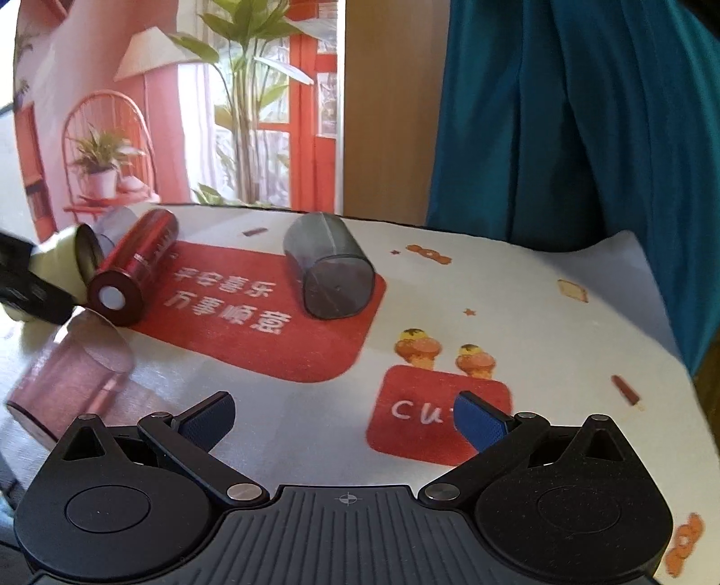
Q: Camera distance of the spot at (370, 402), in cm?
A: 22.0cm
Q: Give a pixel on a teal curtain, and its distance along the optical axis in cm.
A: (563, 112), 28.0cm
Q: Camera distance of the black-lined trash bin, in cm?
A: not in the image
Q: Give a pixel on the red metallic tumbler, and its distance along the optical axis in cm.
A: (134, 270), 26.9cm
Q: What distance is the smoky grey cup at (332, 270) from the camera at, in cm?
A: 26.5cm
